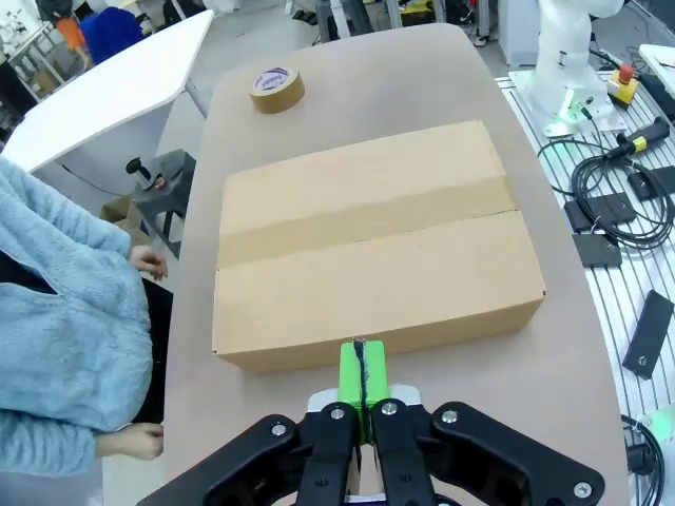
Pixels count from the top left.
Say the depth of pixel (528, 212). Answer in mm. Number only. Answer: 492
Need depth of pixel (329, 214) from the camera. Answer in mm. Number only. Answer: 440
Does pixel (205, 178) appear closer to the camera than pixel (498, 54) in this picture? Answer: yes
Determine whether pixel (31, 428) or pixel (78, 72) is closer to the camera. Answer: pixel (31, 428)
